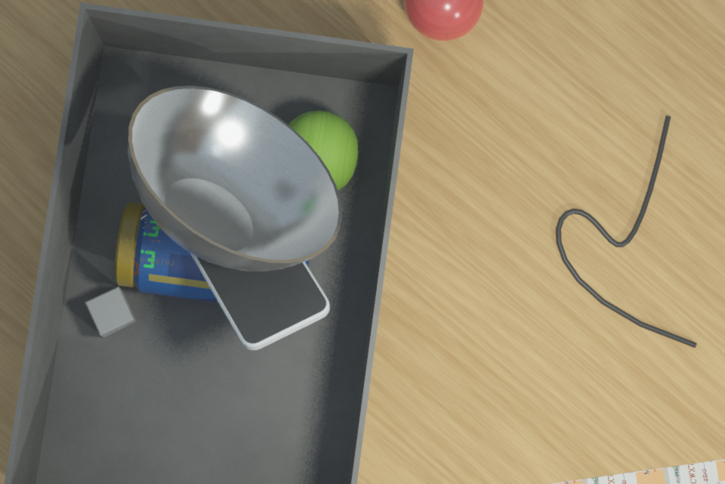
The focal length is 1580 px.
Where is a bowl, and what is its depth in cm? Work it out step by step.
Position in the image: (231, 180)
Opposite edges: (131, 121), (330, 244)
Size in the image = sqrt((330 - 131)**2 + (244 - 121)**2) = 234 px
True size ~ 17.3 cm
Distance from the camera = focal length * true size / size in the image = 1580 * 17.3 / 234 = 116.8 cm
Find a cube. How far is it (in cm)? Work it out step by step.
Position in the image: (110, 311)
Opposite edges: (102, 294), (119, 330)
Size in the image = sqrt((119 - 102)**2 + (330 - 294)**2) = 40 px
True size ~ 3.2 cm
Distance from the camera = focal length * true size / size in the image = 1580 * 3.2 / 40 = 126.4 cm
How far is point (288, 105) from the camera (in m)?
1.334
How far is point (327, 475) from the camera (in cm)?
129.7
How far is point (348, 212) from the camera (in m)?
1.325
